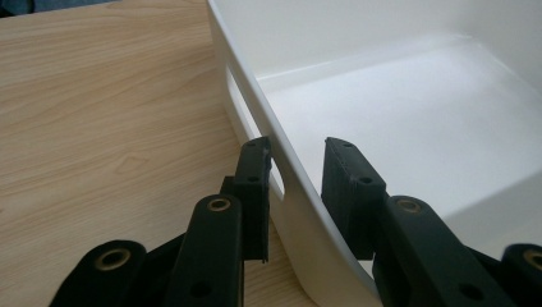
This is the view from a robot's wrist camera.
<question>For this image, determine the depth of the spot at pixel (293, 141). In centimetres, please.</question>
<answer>The camera is 19.6cm from the spot at pixel (293, 141).</answer>
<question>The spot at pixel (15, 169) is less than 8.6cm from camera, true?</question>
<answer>No.</answer>
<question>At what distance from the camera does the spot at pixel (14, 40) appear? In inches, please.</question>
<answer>The depth is 9.2in.</answer>
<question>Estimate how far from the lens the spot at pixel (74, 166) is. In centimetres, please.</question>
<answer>Around 17.7cm.</answer>
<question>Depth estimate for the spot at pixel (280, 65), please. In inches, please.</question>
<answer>I'd say 8.9in.</answer>
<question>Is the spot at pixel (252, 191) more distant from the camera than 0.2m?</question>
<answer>No.</answer>
